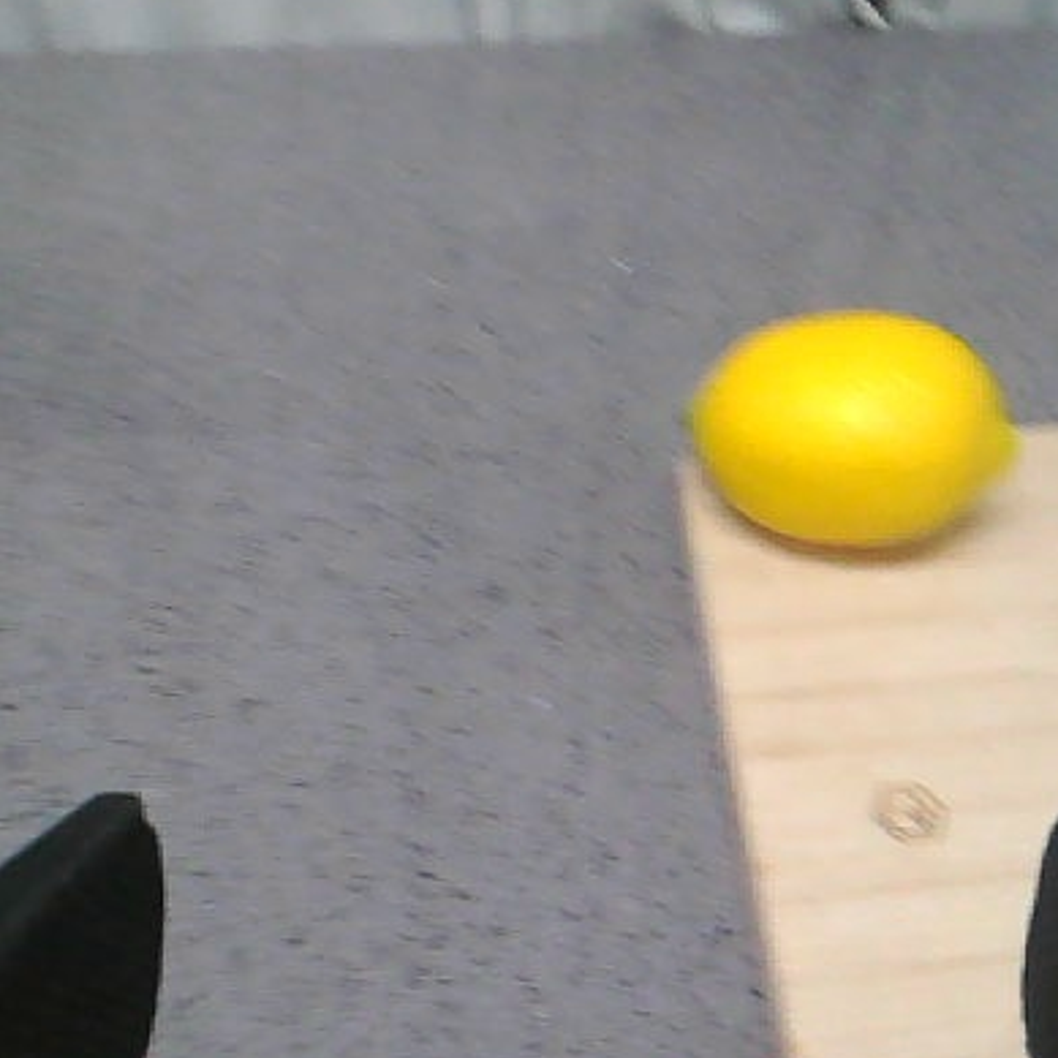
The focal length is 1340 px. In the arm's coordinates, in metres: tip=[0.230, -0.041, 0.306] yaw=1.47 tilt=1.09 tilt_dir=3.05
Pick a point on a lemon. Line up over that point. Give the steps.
Lemon: at (852, 428)
Where the gripper would land: below the image
Error right in the image ≈ 0.067 m
Error up in the image ≈ 0.201 m
Image right, in the arm's axes = (cos(yaw), sin(yaw)) = (cos(1.47), sin(1.47)) = (0.101, 0.995)
Image up, in the arm's axes = (-sin(yaw), cos(yaw)) = (-0.995, 0.101)
Move = error right · image right + error up · image up = 0.067 · (0.101, 0.995) + 0.201 · (-0.995, 0.101) = (-0.193, 0.087) m
New position = tip + move = (0.230, -0.041) + (-0.193, 0.087) = (0.037, 0.046) m
Length of the move = √((-0.193)² + 0.087²) = 0.212 m
Lined up to begin with (within 0.02 m)? 0.212 ≥ 0.02, so no
